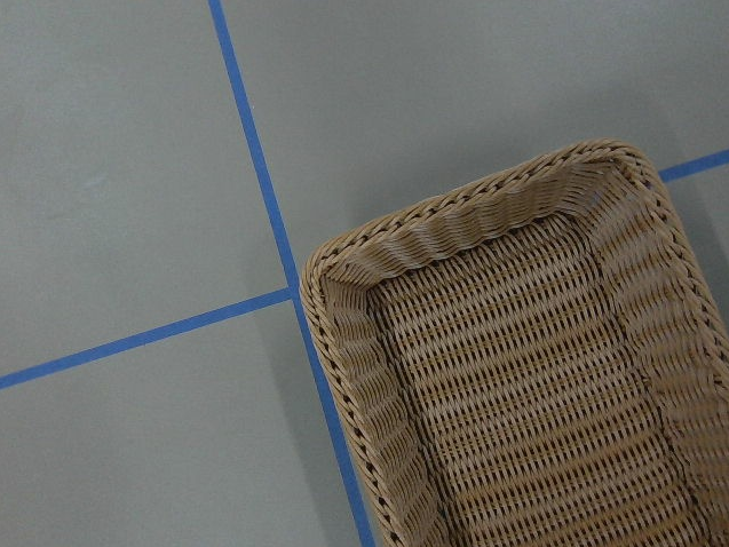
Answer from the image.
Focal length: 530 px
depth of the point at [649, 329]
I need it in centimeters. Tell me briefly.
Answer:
The point at [649, 329] sits 36.6 centimetres from the camera.
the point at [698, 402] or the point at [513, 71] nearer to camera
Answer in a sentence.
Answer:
Depth-wise, of the point at [698, 402] and the point at [513, 71], the nearer is the point at [698, 402].
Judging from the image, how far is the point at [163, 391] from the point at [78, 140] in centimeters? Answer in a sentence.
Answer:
The distance from the point at [163, 391] to the point at [78, 140] is 23.0 centimetres.
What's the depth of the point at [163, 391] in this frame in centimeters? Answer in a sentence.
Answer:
The z-distance from the camera to the point at [163, 391] is 43.0 centimetres.
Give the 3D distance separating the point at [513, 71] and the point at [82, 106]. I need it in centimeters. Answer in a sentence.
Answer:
The point at [513, 71] and the point at [82, 106] sit about 36.7 centimetres from each other.
